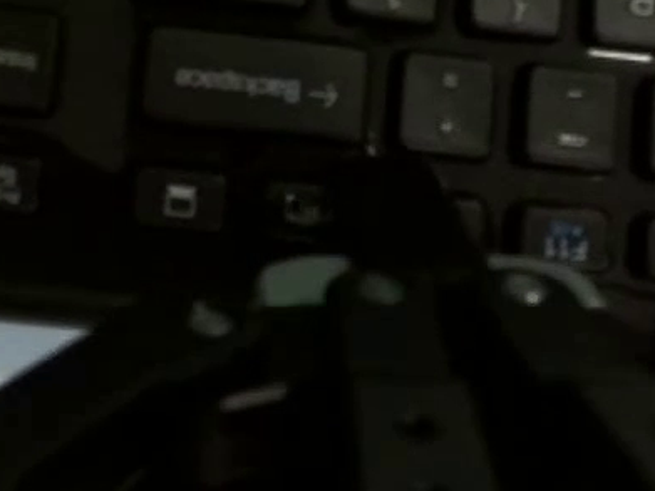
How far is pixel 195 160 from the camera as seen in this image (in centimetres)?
17.8

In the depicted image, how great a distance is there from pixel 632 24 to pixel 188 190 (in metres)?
0.071

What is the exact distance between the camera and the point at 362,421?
10.2 centimetres

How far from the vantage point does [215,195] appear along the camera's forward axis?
17.8cm

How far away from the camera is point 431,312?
0.423 ft

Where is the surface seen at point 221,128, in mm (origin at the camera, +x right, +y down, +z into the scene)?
(-15, -17, 178)

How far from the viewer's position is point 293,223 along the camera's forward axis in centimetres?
18.1

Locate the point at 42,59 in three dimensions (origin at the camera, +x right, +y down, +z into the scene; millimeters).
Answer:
(-41, -27, 172)

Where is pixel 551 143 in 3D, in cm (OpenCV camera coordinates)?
(3.2, -1.5, 18.7)

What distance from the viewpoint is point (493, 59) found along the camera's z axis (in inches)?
7.39

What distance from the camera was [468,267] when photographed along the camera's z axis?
140 mm

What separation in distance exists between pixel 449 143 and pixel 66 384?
3.52 inches

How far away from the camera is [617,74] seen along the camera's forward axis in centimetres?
19.1

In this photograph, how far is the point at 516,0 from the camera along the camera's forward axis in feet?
0.610
